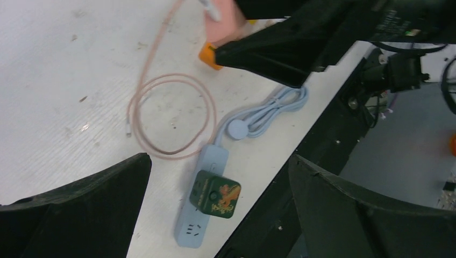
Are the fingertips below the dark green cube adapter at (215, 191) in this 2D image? Nope
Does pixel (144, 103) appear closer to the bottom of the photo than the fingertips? Nope
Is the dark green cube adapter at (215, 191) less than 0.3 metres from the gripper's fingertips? Yep
